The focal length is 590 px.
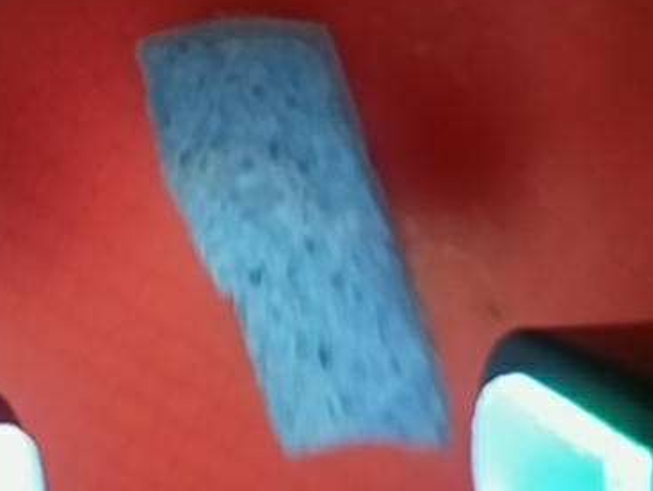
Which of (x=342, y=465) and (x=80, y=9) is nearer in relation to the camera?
(x=80, y=9)

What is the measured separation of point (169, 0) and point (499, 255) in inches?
2.89

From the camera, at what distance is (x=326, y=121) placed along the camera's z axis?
0.313 feet

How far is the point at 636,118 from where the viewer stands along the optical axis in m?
0.10

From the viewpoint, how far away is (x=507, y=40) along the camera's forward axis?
0.10 m

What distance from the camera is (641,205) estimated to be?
0.361ft

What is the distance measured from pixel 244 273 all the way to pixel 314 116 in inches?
1.13

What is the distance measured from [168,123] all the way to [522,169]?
0.06 meters

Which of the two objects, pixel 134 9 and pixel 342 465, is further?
pixel 342 465

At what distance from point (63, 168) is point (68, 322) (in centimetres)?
3.1

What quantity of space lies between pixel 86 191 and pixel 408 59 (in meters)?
0.06

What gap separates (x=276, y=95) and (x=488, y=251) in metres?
0.05

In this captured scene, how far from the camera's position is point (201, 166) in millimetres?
94

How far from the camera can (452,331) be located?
0.12 meters

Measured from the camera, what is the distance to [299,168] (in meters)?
0.10

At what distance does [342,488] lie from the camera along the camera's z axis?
12.7 cm

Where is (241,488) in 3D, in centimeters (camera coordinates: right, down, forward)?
(-1.8, 5.2, 12.7)

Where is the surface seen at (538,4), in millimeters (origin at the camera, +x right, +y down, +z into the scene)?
(35, -39, 96)

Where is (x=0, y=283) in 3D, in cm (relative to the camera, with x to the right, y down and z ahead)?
(-6.2, 0.8, 10.8)

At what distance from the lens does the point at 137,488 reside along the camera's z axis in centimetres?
12.6
